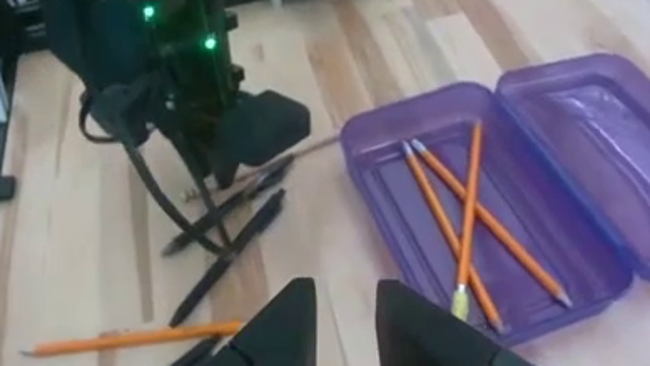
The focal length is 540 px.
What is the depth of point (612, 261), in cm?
37.5
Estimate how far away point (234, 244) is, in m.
0.437
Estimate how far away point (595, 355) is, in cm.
36.0
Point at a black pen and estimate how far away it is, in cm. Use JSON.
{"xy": [264, 216], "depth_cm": 45.0}
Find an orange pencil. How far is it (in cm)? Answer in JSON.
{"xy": [134, 338], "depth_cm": 40.3}
